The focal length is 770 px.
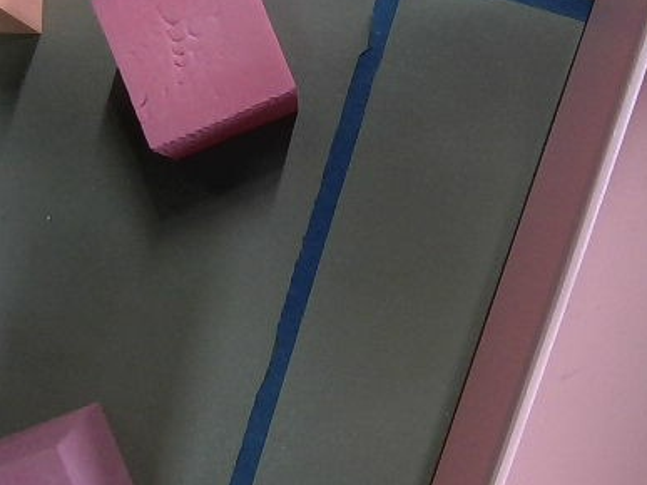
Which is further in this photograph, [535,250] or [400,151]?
[400,151]

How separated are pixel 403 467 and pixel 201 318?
0.114 m

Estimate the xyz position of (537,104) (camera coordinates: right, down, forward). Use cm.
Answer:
(9.5, -6.1, 34.7)

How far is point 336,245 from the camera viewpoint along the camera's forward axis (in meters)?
0.350

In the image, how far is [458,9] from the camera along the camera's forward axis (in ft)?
1.128

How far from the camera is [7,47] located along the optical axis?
343 mm

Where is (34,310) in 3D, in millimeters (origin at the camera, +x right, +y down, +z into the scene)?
(-132, 31, 350)

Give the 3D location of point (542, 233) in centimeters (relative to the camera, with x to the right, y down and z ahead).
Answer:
(8.5, -0.4, 30.4)

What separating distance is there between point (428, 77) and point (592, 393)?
0.160 m

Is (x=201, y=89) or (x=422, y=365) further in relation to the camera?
(x=422, y=365)

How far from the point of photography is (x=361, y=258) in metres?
0.350

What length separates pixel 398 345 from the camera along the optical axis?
353 mm

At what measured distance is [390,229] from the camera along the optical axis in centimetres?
34.9

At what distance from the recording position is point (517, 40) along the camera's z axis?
1.132 ft

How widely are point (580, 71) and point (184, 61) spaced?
0.539ft

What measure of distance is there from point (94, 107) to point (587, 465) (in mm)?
275

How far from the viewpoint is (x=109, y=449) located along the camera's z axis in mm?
343

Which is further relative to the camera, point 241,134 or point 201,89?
point 241,134

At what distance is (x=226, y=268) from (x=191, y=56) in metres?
0.103

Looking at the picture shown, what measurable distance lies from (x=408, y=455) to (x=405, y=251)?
9.3cm

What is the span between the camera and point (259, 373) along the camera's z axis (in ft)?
1.158
